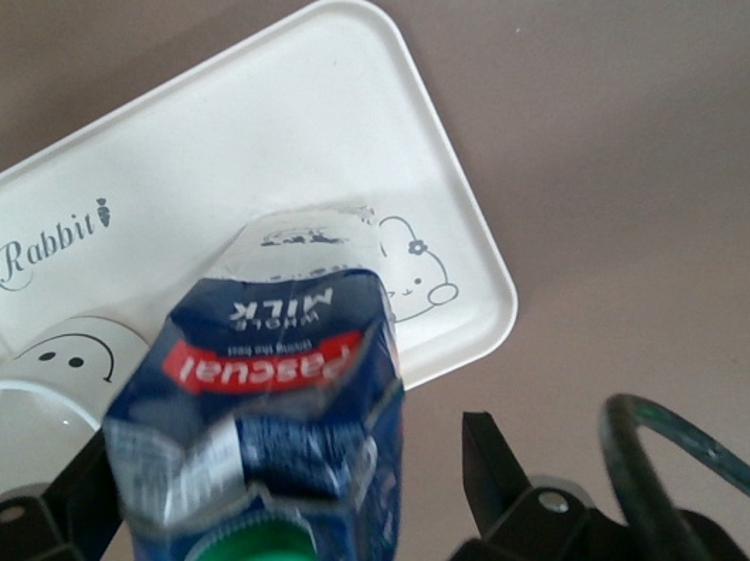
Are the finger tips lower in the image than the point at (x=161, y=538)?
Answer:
no
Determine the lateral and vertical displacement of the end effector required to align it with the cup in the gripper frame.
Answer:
162 mm to the left, 65 mm down
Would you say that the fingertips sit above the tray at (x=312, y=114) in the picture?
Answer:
no
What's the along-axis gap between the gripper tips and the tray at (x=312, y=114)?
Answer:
roughly 146 mm
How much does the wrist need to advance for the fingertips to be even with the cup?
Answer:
roughly 119 mm
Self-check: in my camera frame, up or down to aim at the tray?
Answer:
up
